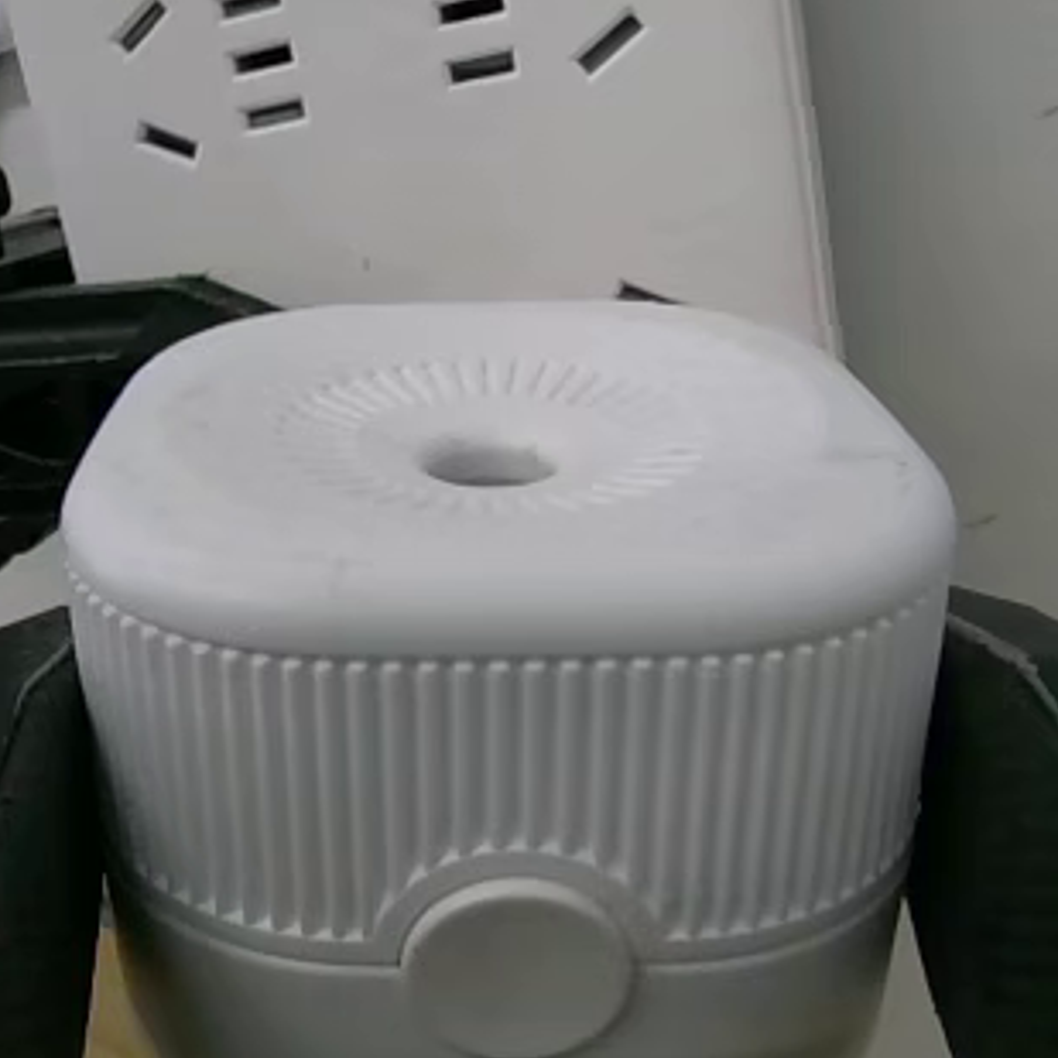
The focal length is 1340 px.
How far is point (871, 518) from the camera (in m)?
0.08
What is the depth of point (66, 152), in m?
0.18
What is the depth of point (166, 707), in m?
0.08
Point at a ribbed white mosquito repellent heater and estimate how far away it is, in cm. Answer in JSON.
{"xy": [505, 628], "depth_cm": 7.0}
